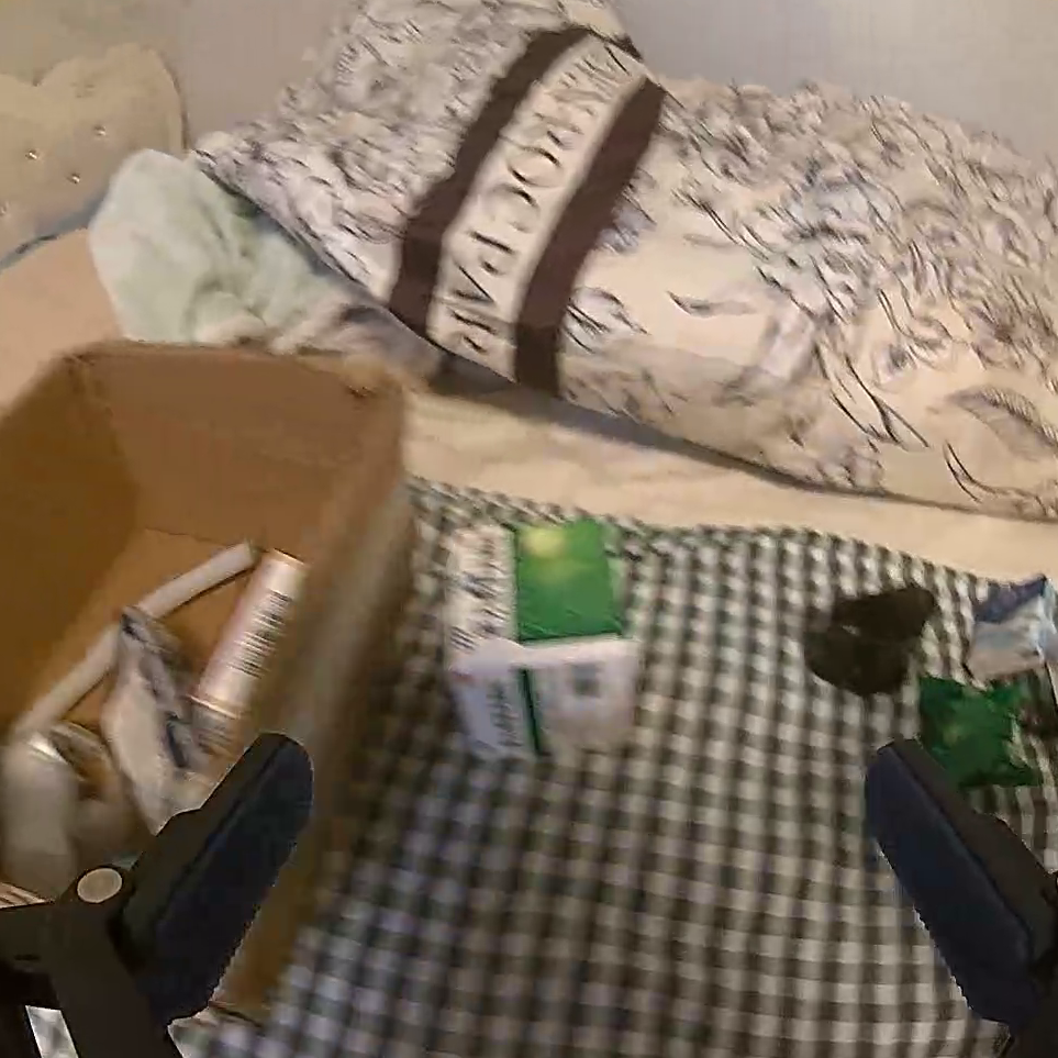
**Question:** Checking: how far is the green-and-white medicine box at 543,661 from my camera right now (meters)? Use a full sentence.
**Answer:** From the lens, the green-and-white medicine box at 543,661 is about 0.281 m away.

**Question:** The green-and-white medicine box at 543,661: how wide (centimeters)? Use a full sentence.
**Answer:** A grasp on the green-and-white medicine box at 543,661 requires a jaw opening of about 7.8 cm.

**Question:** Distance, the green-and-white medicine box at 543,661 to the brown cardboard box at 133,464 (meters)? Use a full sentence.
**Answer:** The distance from the green-and-white medicine box at 543,661 to the brown cardboard box at 133,464 is 0.308 m.

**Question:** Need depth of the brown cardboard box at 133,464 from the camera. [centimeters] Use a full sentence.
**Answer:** From the lens, the brown cardboard box at 133,464 is about 36.7 cm away.

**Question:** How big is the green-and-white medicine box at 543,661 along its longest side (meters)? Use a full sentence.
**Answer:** At full length, the green-and-white medicine box at 543,661 measures close to 0.114 m.

